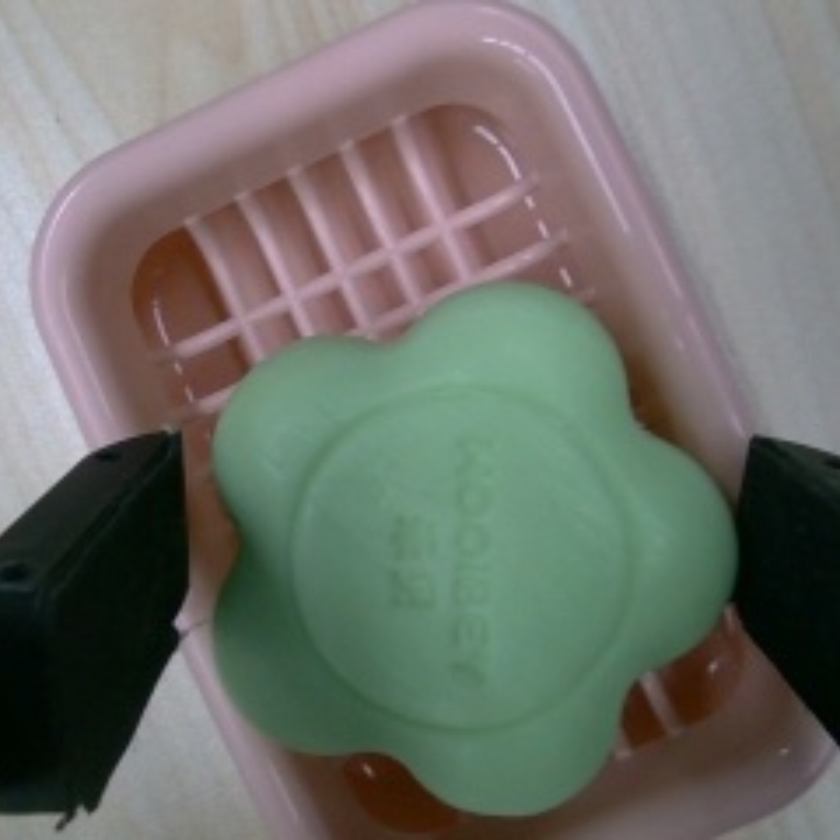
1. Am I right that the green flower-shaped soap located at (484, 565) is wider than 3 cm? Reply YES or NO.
YES
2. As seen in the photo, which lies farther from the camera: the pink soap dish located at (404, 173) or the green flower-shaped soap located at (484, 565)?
Looks like the pink soap dish.
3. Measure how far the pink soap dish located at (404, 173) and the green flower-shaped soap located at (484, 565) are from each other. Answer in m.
Around 0.066 m, point to point.
